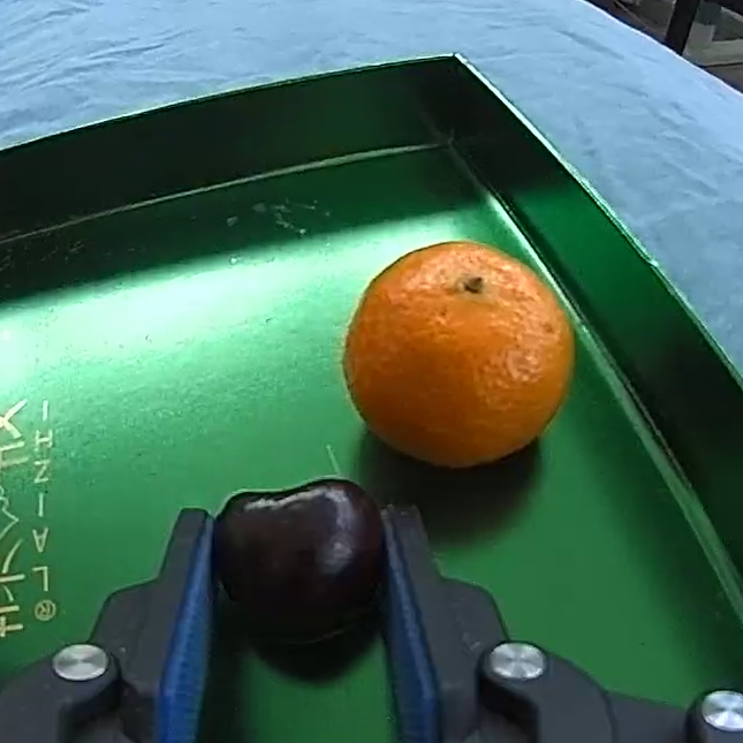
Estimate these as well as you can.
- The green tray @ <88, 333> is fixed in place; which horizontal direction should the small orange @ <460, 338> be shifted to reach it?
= left
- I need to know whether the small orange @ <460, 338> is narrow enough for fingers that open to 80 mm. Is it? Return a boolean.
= true
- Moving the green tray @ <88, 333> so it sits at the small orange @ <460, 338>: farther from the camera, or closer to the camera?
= closer
